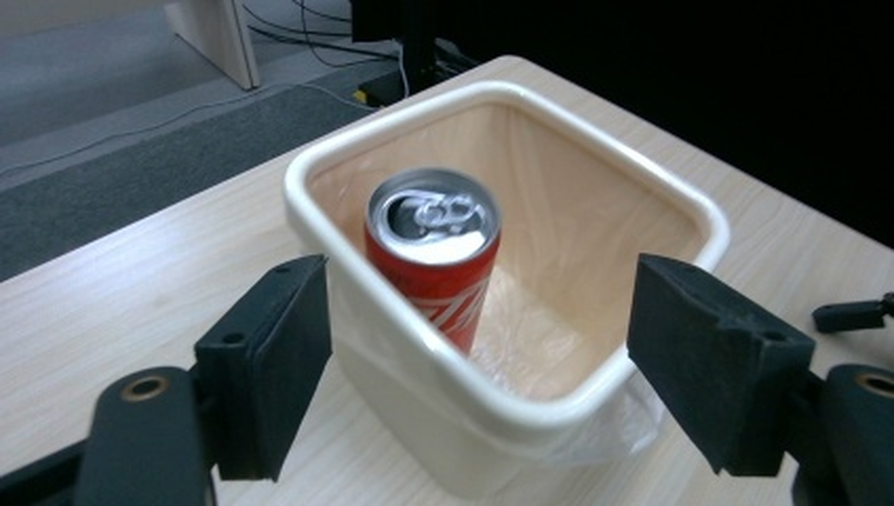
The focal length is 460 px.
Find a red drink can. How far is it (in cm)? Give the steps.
Pixel: (435, 258)
Opposite edges: (365, 236), (489, 271)
Span in pixels = √((489 - 365)² + (271 - 236)²) = 129 px
Physical span ≈ 5.0 cm
Distance = focal length · physical span / span in pixels = 460 · 5.0 / 129 = 17.8 cm
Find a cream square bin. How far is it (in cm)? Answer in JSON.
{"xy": [496, 405], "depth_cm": 14.0}
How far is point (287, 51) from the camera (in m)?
1.760
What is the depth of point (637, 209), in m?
0.241
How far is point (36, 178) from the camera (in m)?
1.224
